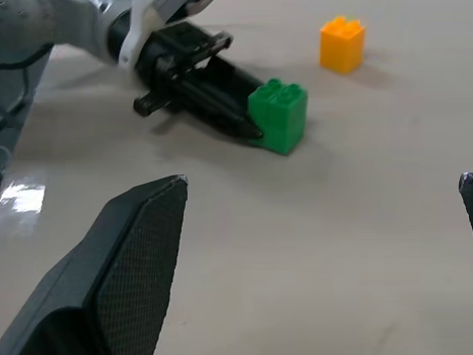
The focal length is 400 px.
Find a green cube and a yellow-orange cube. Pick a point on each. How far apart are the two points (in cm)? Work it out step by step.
Green cube: at (278, 116), depth ~ 27.3 cm
Yellow-orange cube: at (342, 43), depth ~ 36.0 cm
Gap in the image plane ~ 9.1 cm
Depth gap = 36.0 - 27.3 = 8.7 cm
Distance = sqrt(gap in the image plane**2 + depth gap**2) = sqrt(9.1**2 + 8.7**2) = 12.6 cm
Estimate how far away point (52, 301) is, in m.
0.057
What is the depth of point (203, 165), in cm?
27.5
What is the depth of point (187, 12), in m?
0.301
